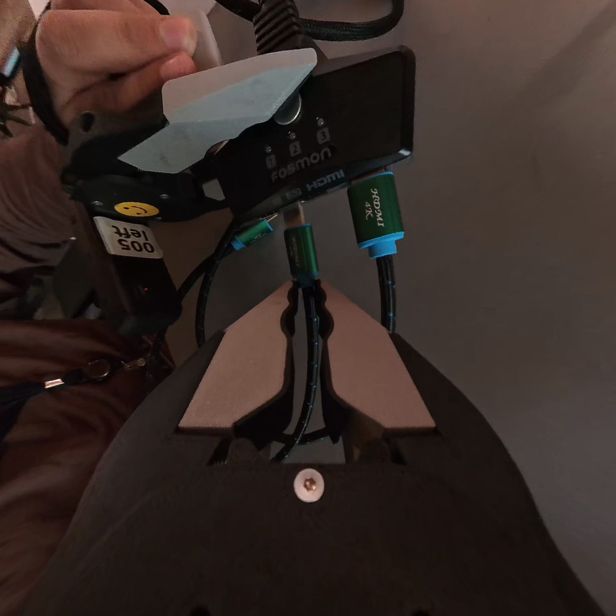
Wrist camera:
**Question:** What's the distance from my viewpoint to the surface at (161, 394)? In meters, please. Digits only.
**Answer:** 0.072

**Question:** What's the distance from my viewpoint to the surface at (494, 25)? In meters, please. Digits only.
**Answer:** 0.153

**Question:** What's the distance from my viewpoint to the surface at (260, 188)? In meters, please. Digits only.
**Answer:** 0.125

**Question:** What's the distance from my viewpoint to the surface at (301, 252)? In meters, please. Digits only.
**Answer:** 0.137

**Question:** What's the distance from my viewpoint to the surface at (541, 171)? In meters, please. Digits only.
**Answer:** 0.145

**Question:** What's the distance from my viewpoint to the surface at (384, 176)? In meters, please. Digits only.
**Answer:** 0.107

